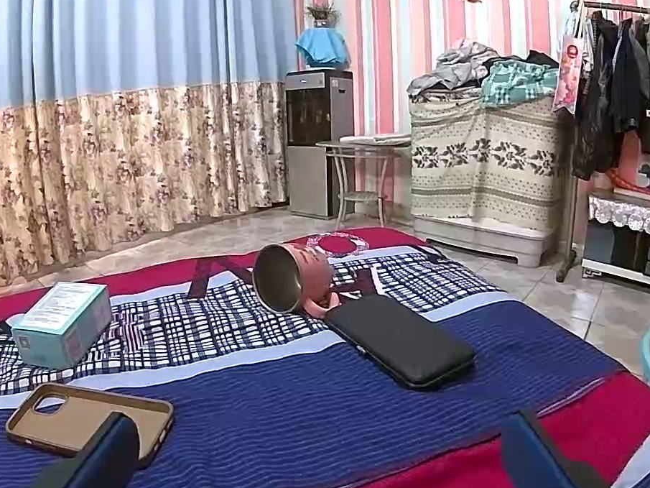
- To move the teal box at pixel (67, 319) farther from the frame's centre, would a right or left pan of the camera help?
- Right
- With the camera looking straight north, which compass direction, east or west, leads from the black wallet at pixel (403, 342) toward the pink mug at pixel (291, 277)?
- West
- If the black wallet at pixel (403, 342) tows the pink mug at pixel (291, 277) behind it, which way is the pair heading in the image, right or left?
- Right
